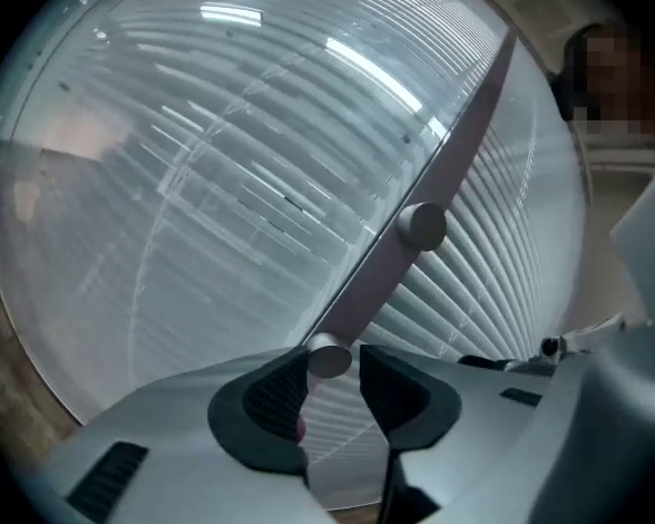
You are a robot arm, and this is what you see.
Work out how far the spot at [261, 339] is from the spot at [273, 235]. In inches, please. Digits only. 3.5
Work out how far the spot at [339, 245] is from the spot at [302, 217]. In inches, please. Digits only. 1.4
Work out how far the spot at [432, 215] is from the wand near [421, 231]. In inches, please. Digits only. 0.7
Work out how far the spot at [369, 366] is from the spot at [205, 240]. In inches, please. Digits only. 5.6
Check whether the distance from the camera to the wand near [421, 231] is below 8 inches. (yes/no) yes
